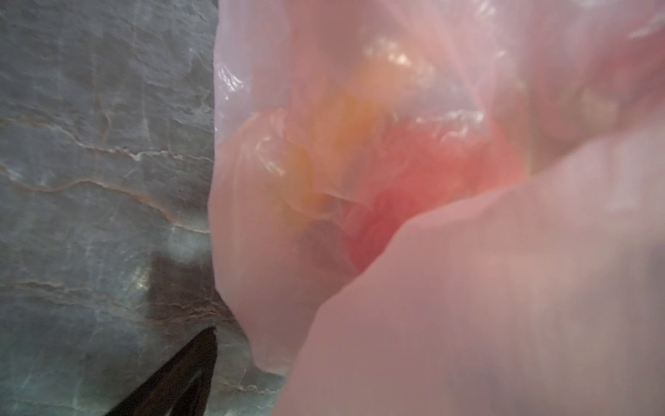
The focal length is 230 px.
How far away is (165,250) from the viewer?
104 millimetres

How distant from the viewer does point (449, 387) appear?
86 mm

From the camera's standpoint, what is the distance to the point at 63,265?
0.094 metres

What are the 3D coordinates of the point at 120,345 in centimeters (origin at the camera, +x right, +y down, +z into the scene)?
(-9.0, 5.6, 10.0)

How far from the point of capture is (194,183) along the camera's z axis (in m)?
0.106

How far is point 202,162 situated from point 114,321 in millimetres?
73

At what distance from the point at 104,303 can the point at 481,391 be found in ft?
0.475

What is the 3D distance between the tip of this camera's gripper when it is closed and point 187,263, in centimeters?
7.0

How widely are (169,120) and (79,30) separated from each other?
0.142 feet

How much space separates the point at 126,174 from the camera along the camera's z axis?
3.90 inches

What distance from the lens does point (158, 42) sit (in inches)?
3.96

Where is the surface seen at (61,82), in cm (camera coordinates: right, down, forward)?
(-10.6, -4.6, 9.2)

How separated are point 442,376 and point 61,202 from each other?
0.163m

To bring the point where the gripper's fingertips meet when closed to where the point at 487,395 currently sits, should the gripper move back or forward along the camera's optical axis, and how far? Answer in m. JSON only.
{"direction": "back", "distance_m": 0.025}

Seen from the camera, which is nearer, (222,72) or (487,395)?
(487,395)

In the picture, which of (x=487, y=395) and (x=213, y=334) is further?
(x=213, y=334)

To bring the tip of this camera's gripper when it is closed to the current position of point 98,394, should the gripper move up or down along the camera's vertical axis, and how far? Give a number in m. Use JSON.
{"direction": "down", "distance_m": 0.023}

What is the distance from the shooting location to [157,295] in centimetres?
10.3

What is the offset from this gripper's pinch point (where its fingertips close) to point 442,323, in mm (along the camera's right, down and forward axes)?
(50, -3, 8)

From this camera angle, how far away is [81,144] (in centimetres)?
9.4

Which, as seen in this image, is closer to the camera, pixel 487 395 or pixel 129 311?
pixel 487 395

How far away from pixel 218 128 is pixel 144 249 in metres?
0.059

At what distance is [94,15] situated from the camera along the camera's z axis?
9.4 cm

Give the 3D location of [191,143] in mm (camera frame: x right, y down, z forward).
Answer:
(-62, -26, 105)

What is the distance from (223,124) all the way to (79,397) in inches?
4.84
